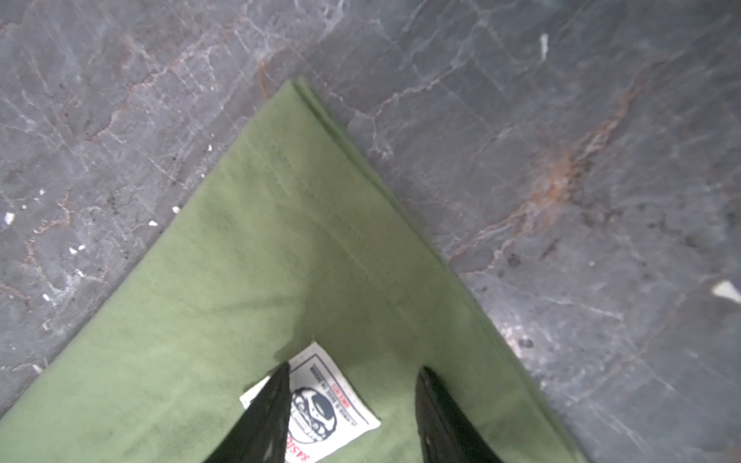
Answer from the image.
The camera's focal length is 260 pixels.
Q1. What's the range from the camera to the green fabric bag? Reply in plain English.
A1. The green fabric bag sits 9.8 cm from the camera.

